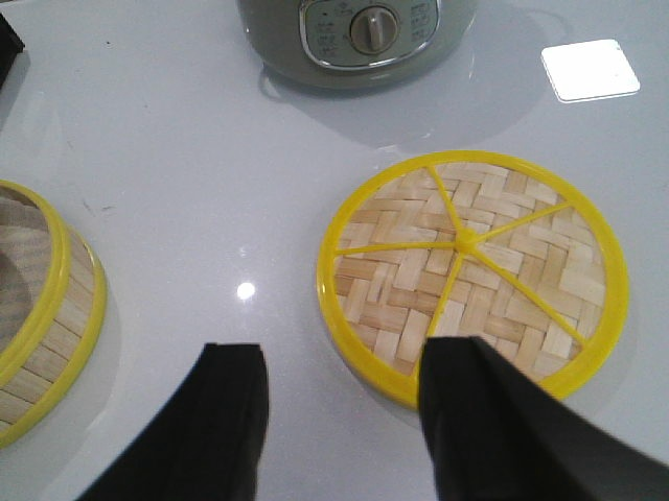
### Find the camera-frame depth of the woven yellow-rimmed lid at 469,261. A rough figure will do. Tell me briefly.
Roughly 36 centimetres from the viewpoint.

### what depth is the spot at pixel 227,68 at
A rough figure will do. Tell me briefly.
58 centimetres or so.

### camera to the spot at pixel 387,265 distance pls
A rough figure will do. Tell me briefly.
38 centimetres, roughly.

